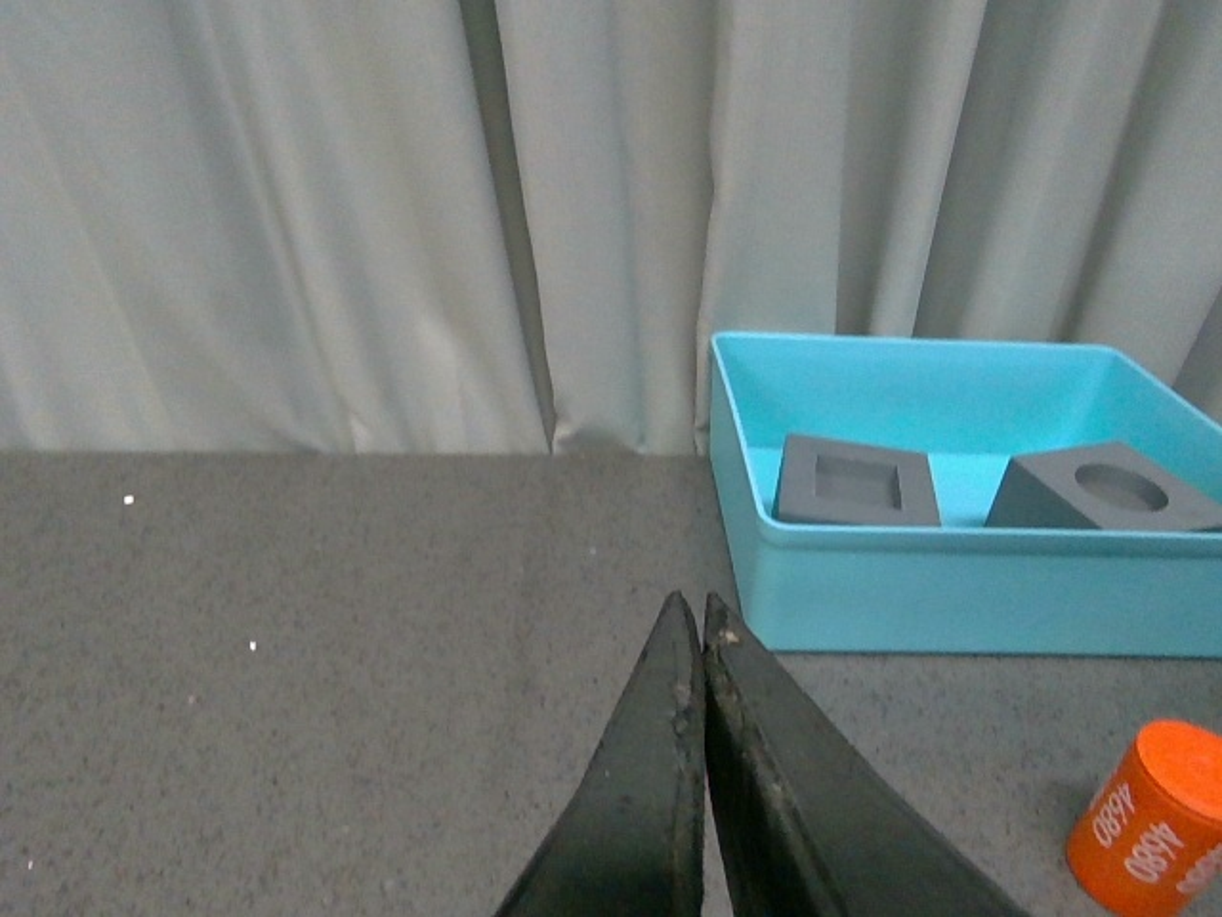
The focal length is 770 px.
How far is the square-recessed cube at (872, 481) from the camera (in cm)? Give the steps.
True span ≈ 9.2 cm
Opposite edges: (779, 477), (931, 484)
Span in the image = sqrt((931 - 779)^2 + (484 - 477)^2) = 152 px
Depth = focal length * true span / span in the image = 770 * 9.2 / 152 = 46.6 cm
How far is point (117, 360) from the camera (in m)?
0.57
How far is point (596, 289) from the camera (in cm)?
53.3
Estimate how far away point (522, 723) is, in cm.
40.8
